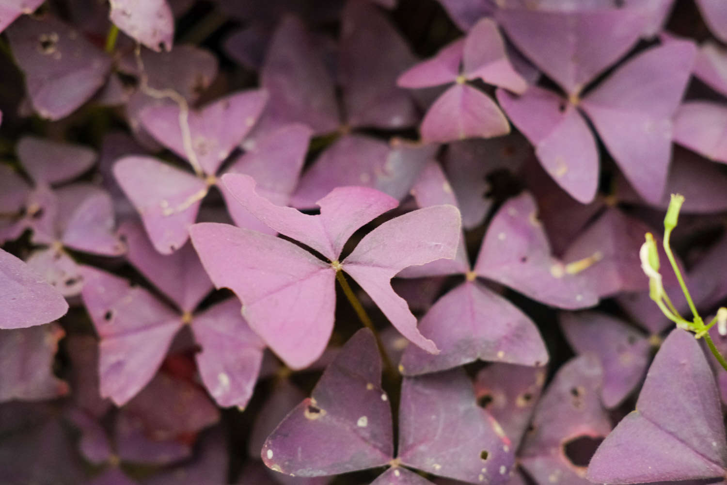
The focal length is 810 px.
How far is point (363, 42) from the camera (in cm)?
25.8
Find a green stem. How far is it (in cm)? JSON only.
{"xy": [365, 319], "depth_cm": 21.2}
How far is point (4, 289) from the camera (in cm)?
19.4
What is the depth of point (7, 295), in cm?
19.3
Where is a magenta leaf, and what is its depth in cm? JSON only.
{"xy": [337, 419], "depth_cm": 20.9}
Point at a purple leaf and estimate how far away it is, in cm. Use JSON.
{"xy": [642, 113], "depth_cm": 24.4}
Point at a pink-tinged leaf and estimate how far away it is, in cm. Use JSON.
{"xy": [315, 228], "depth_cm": 19.4}
